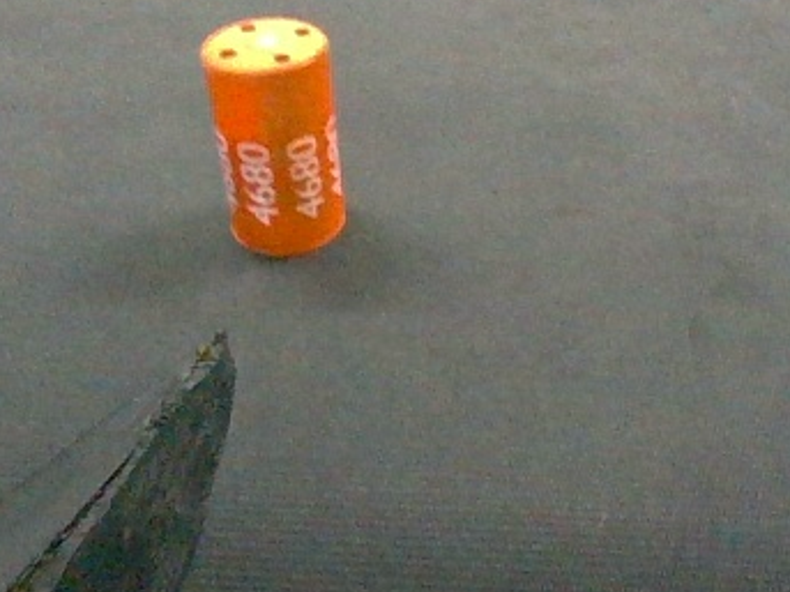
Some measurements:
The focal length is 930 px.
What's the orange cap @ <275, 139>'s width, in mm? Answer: 43
